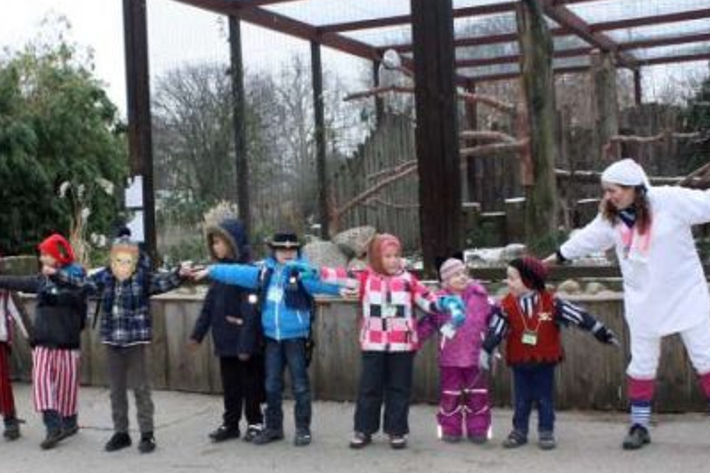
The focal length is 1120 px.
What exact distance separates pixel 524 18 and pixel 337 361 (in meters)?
3.43

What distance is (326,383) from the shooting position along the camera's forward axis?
8884mm

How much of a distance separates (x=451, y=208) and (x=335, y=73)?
266 cm

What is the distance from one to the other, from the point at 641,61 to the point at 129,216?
498cm

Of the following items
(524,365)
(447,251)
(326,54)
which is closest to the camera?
(524,365)

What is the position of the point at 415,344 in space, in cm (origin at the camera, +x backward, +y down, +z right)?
(-723, 69, 39)

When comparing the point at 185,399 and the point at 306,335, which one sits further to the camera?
the point at 185,399

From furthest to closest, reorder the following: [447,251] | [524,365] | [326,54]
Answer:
[326,54], [447,251], [524,365]

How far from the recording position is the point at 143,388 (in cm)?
752

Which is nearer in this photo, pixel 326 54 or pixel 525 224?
pixel 525 224

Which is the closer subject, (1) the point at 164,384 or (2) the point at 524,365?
(2) the point at 524,365

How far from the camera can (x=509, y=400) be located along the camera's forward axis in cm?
829

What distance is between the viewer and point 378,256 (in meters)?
7.25

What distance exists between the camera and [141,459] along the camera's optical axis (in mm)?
7118

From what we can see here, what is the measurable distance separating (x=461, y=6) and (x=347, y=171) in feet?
5.87

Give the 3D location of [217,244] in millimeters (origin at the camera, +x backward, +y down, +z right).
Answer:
(-7684, 54, -943)

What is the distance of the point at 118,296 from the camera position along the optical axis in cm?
761

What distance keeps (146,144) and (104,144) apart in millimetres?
16064

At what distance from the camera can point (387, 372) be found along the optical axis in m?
7.25

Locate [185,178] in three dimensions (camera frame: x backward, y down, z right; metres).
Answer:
(-10.52, -0.55, -1.59)

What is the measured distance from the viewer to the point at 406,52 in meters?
10.7

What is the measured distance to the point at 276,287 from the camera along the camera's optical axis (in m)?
7.53

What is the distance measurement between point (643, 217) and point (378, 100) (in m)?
3.91
